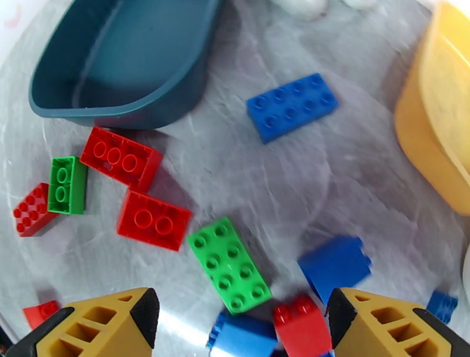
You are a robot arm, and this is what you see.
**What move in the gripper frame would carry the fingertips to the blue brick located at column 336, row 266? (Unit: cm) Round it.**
Right by 6 centimetres, down by 3 centimetres and forward by 4 centimetres

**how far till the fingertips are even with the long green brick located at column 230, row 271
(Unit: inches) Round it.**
2 inches

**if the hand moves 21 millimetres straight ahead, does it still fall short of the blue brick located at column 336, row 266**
Yes

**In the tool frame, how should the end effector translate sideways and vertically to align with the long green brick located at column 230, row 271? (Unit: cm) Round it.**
Left by 1 centimetre / down by 4 centimetres

